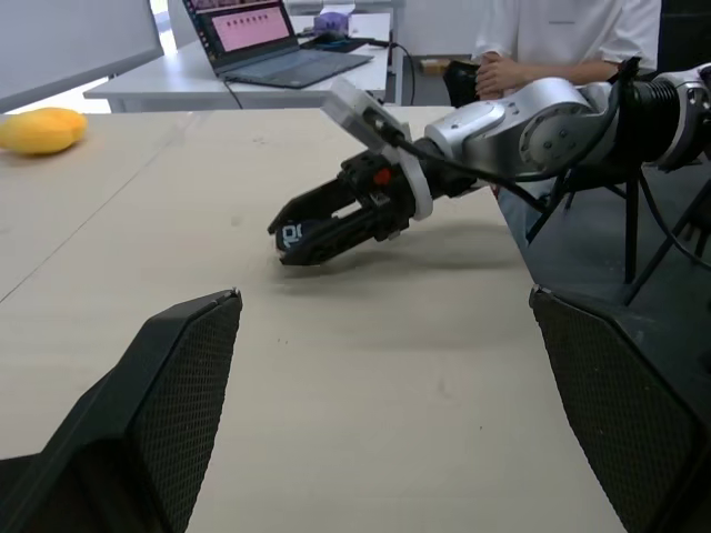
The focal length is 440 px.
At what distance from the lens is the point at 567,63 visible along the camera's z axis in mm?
1077

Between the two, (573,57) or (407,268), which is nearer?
(407,268)

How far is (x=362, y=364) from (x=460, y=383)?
56 millimetres

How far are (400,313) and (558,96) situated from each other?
0.18 meters

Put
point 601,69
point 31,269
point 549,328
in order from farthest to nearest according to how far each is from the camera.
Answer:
point 601,69 → point 31,269 → point 549,328

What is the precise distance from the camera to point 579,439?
8.2cm

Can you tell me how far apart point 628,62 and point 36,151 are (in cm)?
61.7

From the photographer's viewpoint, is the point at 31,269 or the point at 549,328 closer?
the point at 549,328

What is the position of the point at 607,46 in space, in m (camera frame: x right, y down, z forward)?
(0.614, -0.530, 1.036)

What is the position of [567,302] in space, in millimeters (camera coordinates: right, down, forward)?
(45, 8, 91)

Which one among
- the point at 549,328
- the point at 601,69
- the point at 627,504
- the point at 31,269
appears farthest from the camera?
the point at 601,69

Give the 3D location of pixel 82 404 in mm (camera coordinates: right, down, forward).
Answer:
(-38, 20, 60)

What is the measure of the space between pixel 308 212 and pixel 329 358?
0.12 metres

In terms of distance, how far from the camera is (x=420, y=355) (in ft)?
0.85

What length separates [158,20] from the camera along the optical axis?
1.29 metres

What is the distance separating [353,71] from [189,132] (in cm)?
47.8

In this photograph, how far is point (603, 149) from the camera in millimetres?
310

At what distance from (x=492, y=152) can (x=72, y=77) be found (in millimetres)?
1036

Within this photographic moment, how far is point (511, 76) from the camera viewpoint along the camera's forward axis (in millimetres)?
982

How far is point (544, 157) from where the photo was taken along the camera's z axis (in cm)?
30.3

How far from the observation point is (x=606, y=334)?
0.07 metres

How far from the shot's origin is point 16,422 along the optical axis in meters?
0.23
